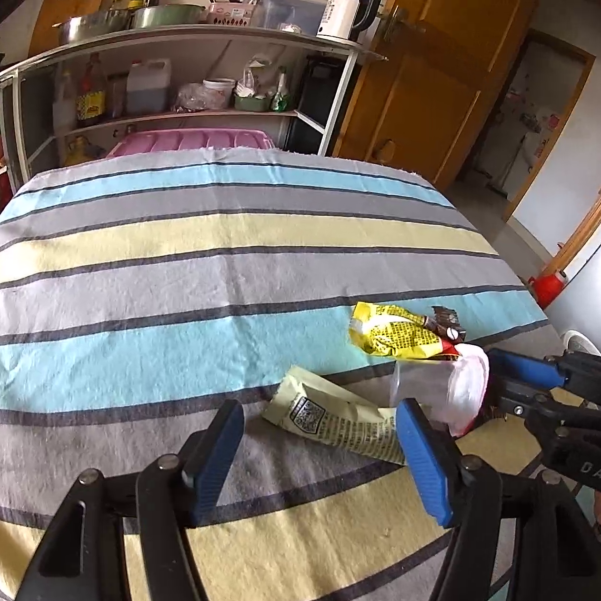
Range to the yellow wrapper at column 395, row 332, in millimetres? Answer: about 154 millimetres
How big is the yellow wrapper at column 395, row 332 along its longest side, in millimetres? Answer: about 53 millimetres
